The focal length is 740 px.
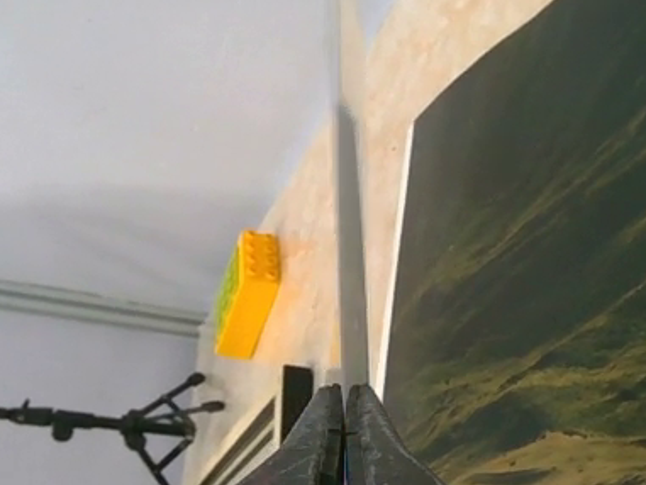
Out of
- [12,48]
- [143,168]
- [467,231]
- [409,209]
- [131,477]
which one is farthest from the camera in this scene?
[131,477]

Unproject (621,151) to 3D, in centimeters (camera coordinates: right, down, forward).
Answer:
(8.8, -2.7, 21.4)

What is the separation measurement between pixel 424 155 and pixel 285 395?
0.189 metres

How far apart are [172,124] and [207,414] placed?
0.346m

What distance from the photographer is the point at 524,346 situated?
0.241m

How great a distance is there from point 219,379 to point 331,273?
0.370 meters

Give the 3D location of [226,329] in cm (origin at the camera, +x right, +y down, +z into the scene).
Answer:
(-8.3, 7.7, 64.5)

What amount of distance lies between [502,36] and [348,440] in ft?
0.814

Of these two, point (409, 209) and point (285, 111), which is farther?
point (285, 111)

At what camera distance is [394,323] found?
0.358m

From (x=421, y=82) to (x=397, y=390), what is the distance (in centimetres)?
16.9

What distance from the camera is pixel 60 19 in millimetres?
561

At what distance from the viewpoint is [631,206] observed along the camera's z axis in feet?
0.670

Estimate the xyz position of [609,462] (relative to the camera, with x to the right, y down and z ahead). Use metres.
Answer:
(0.077, 0.059, 0.189)

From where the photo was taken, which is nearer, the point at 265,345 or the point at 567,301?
the point at 567,301

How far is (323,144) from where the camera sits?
571 mm

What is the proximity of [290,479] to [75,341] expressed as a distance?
995 mm

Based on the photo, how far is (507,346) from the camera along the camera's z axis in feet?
0.821

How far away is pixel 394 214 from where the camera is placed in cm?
39.4

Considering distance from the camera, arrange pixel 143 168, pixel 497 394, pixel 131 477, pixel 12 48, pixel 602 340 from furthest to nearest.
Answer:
pixel 131 477 → pixel 143 168 → pixel 12 48 → pixel 497 394 → pixel 602 340

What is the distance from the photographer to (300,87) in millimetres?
605

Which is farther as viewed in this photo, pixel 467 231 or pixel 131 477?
pixel 131 477

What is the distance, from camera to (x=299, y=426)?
118mm
